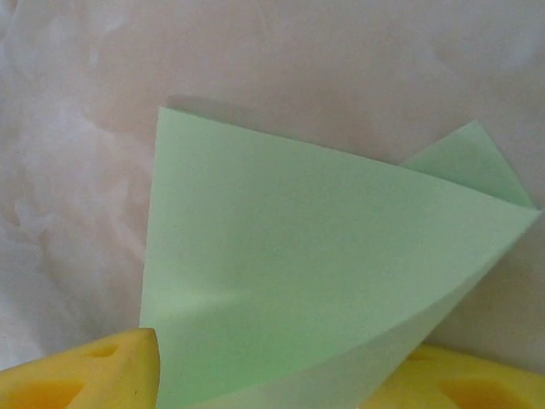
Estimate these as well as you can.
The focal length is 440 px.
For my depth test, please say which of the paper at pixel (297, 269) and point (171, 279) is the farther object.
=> point (171, 279)
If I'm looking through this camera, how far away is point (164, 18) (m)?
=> 0.101 m
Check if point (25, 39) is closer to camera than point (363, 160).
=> no
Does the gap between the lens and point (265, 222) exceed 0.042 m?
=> yes
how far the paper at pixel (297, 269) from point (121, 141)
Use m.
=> 0.062 m
